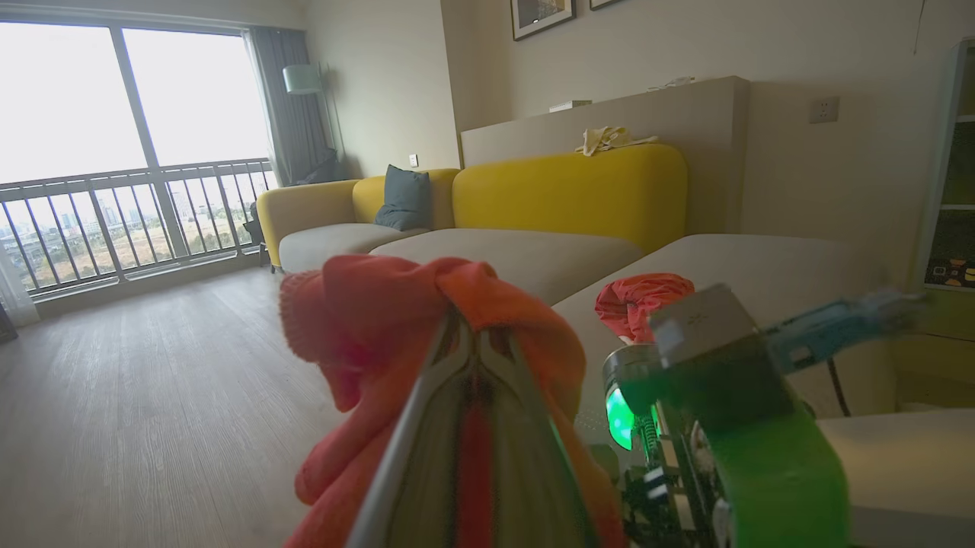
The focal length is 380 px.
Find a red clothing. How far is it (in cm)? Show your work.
Position in the image: (641, 294)
Edge pixels: (614, 331), (662, 273)
Size in pixels = √((662 − 614)² + (331 − 273)²) = 75 px
True size ≈ 12.1 cm
Depth = focal length × true size ÷ size in pixels = 380 × 12.1 ÷ 75 = 61.3 cm
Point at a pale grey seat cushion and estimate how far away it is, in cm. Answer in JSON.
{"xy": [550, 263], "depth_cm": 112.5}
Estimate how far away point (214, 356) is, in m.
1.590
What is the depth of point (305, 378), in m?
1.330
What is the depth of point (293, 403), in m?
1.188
